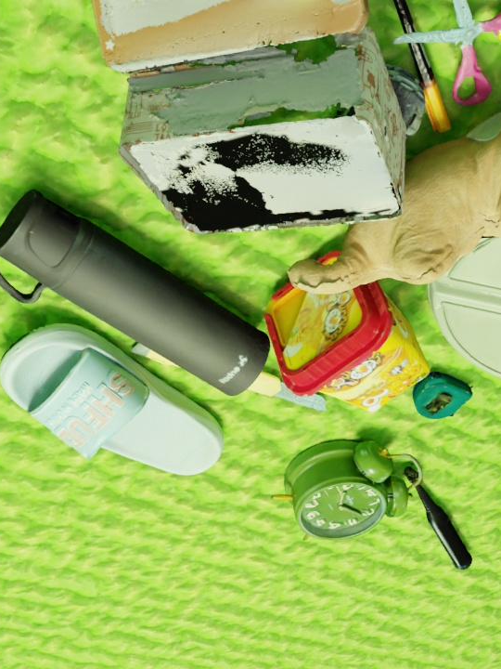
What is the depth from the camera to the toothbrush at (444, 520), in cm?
103.6
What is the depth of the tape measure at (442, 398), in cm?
89.9
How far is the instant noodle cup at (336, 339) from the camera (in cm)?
77.8
